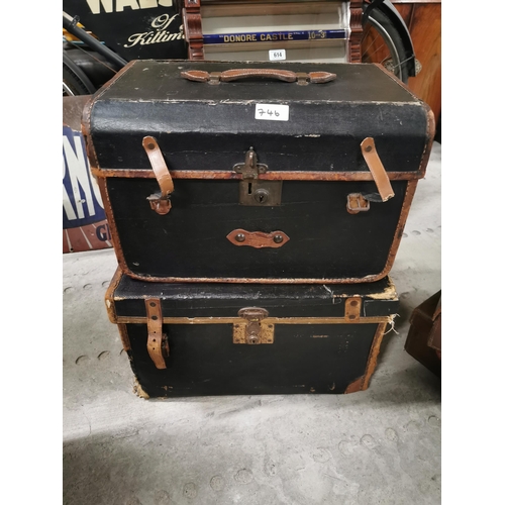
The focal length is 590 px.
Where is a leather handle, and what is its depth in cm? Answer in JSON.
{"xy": [258, 73], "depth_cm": 92.8}
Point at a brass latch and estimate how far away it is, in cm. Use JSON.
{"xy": [257, 185], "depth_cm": 90.2}
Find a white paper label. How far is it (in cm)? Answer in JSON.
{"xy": [272, 112], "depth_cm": 86.2}
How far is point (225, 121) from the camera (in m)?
0.856
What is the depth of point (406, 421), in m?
1.097
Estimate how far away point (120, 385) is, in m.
1.164
